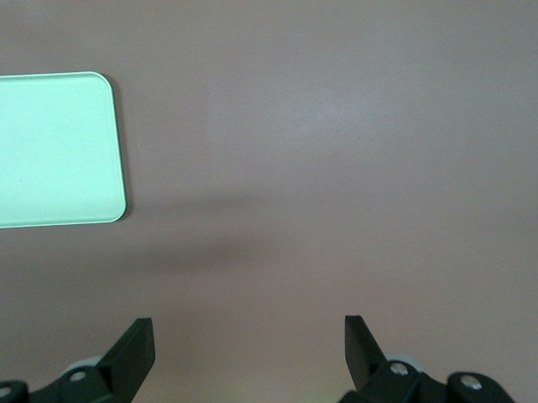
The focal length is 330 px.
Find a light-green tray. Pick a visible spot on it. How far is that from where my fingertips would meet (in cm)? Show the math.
Where the fingertips would meet: pixel (249, 321), depth ≈ 16.4 cm
Light-green tray: pixel (60, 161), depth ≈ 58.3 cm
Forward = object depth - fingertip depth = 58.3 - 16.4 = 41.9 cm
Right of the fingertips ≈ -36.9 cm
Down from the fingertips ≈ -13.4 cm
Straight-line distance = sqrt(forward^2 + right^2 + down^2) = sqrt(41.9^2 + (-36.9)^2 + (-13.4)^2) = 57.4 cm
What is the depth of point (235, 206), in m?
0.600
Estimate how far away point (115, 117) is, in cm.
57.2
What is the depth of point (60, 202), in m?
0.594
